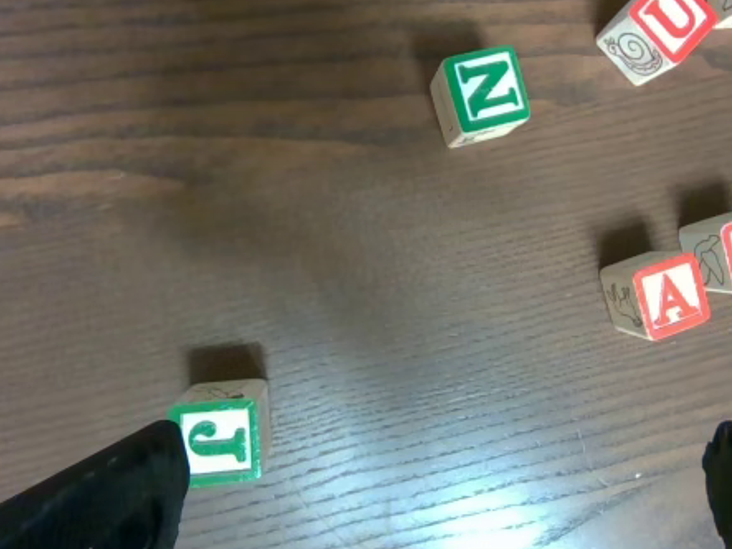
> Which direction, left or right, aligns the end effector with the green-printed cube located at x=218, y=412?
Left.
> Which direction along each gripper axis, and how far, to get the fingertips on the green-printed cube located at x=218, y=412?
3.1 inches to the left, 2.3 inches down, 3.0 inches forward.
